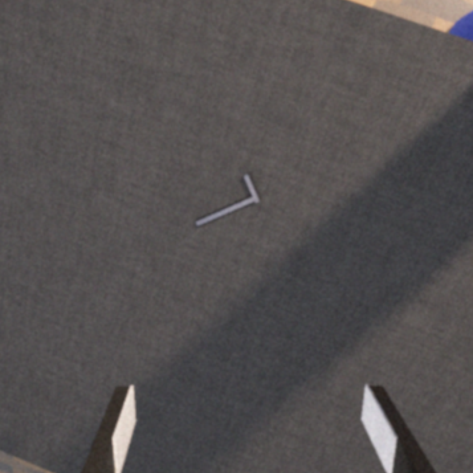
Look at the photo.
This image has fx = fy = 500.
Along its own axes, the gripper should go toward point (109,118) by 11 centimeters left and 10 centimeters up.
Lining my fingers up with point (174,57) takes a sideways move of 5 centimeters left.
The gap between the jaw tips and the hex key seen at (233,206) is about 29 centimeters.
For the arm to point straight at point (314,29), its up/down shift in the gripper's own frame is 16 centimeters up.
For the fingertips to be even with point (174,57), the arm must advance 30 centimeters.
